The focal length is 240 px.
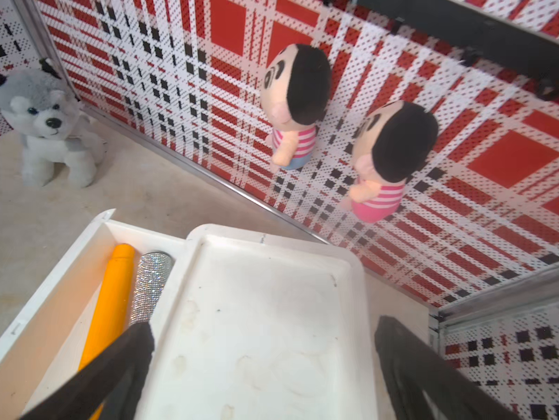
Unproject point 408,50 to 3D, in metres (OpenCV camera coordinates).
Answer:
(0.170, -0.198, 0.325)

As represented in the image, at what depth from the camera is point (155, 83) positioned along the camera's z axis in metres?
0.53

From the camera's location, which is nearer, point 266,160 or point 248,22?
point 248,22

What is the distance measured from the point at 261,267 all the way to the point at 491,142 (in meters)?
0.36

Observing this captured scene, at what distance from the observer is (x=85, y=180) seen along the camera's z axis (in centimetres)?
51.7

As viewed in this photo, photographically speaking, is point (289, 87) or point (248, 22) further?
point (248, 22)

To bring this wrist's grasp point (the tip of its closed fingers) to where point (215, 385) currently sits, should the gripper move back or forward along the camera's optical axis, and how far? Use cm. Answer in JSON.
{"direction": "forward", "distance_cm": 11.7}

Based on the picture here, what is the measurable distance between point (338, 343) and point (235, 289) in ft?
0.39

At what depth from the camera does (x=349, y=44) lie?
344 mm

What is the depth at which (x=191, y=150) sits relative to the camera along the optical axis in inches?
25.28

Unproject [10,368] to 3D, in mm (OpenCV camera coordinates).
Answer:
(-257, 141, 206)

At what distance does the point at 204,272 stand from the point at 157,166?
0.50 m

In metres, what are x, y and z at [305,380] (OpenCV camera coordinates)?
(0.024, 0.155, 0.234)

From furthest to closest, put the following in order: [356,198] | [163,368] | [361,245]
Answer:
[361,245]
[356,198]
[163,368]

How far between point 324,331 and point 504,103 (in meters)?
0.35

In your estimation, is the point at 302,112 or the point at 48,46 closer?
the point at 302,112

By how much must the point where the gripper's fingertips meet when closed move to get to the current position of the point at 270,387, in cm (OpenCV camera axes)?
(-0.3, 10.6, 12.8)

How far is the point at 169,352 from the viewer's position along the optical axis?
21.5 cm

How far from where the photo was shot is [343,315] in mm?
255

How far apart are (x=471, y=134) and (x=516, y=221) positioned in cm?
16.9

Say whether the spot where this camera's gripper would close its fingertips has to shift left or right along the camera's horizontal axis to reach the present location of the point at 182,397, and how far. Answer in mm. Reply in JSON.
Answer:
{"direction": "left", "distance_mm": 78}

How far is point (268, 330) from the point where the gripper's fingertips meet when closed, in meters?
0.17

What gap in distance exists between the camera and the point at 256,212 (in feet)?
2.17

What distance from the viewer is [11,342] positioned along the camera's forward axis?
0.20 m

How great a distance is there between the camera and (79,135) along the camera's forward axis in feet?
1.58

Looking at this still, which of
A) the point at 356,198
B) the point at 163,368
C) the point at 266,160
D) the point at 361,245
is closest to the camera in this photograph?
the point at 163,368

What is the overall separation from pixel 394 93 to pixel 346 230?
316 mm
